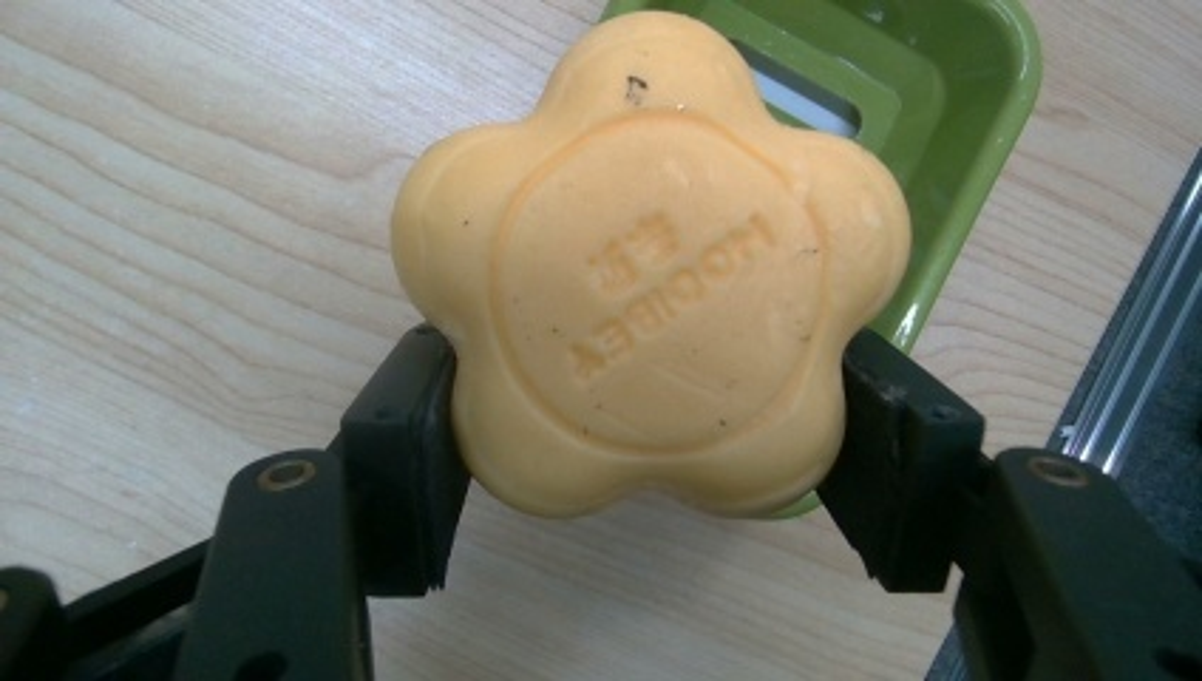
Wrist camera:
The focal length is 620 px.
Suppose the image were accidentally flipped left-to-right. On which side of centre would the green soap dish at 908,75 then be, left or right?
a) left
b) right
a) left
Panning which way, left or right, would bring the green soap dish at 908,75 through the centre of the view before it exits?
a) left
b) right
b) right
